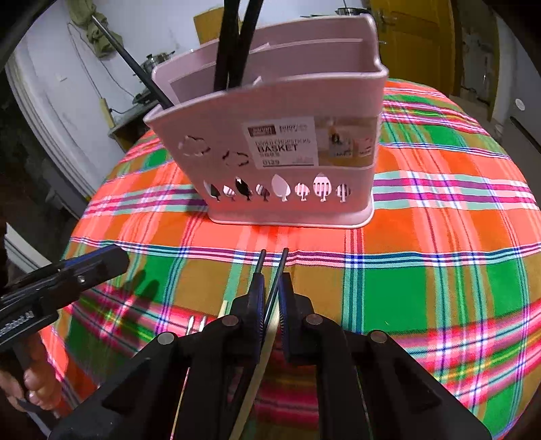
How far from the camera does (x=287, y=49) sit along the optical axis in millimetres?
91

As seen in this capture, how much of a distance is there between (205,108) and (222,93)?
0.014 metres

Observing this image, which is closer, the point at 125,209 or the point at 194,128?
the point at 194,128

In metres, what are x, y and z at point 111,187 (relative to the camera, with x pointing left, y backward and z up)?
(0.290, -0.299, 0.073)

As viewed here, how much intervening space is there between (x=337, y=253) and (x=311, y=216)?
3.4 cm

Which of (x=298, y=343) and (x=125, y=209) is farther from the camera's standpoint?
(x=125, y=209)

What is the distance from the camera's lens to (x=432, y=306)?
3.76 inches

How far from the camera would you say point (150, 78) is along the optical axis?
10.4cm

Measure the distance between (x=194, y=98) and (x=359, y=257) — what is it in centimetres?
16.5

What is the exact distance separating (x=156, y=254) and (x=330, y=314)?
16.4 centimetres

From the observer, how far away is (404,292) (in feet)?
0.355

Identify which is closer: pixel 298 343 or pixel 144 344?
pixel 298 343

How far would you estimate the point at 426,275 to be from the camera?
10.8 cm

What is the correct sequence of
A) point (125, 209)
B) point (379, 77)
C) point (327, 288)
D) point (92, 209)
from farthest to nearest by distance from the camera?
point (92, 209), point (125, 209), point (327, 288), point (379, 77)

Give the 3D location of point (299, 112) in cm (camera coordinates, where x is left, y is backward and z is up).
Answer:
(-1.4, -8.6, 5.4)

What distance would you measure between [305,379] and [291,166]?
12.7 cm

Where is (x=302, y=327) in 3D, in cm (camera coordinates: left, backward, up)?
(-1.3, -7.6, -4.0)

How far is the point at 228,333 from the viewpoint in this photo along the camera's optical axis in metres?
0.071

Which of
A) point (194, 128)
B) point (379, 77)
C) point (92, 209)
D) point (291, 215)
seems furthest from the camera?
point (92, 209)

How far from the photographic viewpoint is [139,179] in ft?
0.895

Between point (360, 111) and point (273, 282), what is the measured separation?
4.47 inches

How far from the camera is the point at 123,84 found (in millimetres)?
1015

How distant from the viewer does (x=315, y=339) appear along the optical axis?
0.070m
